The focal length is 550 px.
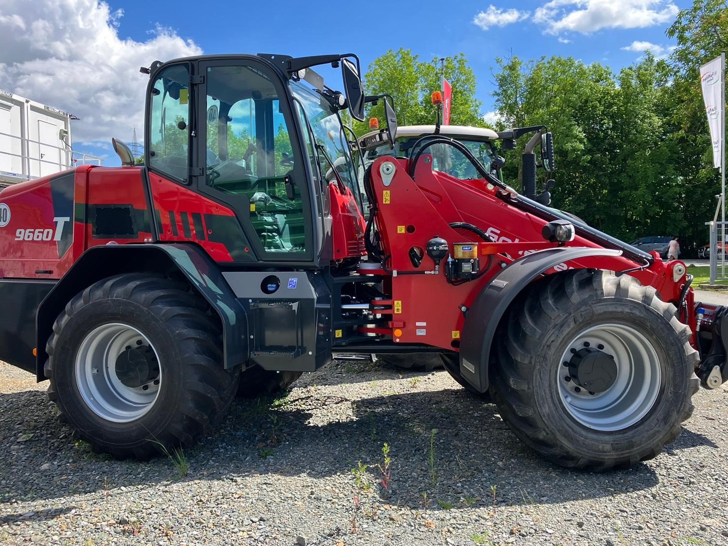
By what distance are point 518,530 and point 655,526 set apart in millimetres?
714

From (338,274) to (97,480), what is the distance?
2160mm

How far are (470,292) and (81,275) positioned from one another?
2881mm

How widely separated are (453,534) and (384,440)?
129 cm

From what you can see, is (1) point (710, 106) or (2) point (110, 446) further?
(1) point (710, 106)

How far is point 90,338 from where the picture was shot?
3.87 metres

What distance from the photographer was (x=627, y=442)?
345 cm

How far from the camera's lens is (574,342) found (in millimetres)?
3701

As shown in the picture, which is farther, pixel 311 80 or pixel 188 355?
pixel 311 80

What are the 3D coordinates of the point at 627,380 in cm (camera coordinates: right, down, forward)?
(179, 73, 375)

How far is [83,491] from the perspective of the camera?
131 inches

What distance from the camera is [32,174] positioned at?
37.5ft

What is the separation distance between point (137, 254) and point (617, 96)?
3188 cm

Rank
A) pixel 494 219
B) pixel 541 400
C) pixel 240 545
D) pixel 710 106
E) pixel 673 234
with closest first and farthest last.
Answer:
1. pixel 240 545
2. pixel 541 400
3. pixel 494 219
4. pixel 710 106
5. pixel 673 234

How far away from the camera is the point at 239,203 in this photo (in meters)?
3.95

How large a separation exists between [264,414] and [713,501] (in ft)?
10.6

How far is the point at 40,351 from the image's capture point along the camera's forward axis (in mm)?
4026

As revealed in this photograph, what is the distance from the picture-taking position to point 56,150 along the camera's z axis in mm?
12303

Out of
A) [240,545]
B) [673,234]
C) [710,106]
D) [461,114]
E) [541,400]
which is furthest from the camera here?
[673,234]

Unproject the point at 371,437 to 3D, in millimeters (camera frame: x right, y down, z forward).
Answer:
(58, 1225, 4091)

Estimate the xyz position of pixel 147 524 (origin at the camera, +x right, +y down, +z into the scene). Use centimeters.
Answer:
(-115, 133, 290)

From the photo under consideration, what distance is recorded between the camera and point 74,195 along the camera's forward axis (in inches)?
165
